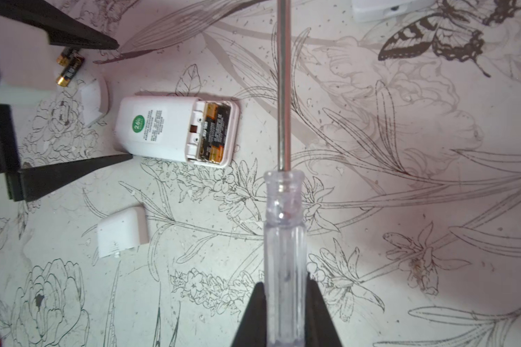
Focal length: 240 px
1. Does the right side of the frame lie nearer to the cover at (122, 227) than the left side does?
No
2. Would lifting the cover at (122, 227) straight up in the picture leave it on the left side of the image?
Yes
